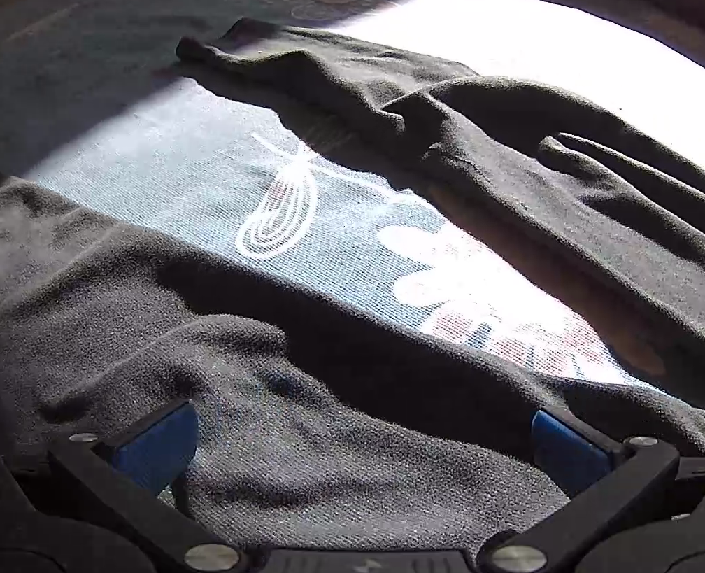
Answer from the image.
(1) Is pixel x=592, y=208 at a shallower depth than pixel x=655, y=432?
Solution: No
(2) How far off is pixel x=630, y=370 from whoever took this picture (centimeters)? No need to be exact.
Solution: 19 centimetres
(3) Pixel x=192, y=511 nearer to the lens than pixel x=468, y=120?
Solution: Yes
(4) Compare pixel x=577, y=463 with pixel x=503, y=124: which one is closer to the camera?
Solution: Pixel x=577, y=463
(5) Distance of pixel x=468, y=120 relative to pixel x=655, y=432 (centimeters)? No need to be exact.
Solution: 21 centimetres
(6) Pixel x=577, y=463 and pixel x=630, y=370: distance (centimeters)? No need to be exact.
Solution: 12 centimetres
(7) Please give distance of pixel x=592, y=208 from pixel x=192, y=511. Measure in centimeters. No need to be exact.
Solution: 25 centimetres
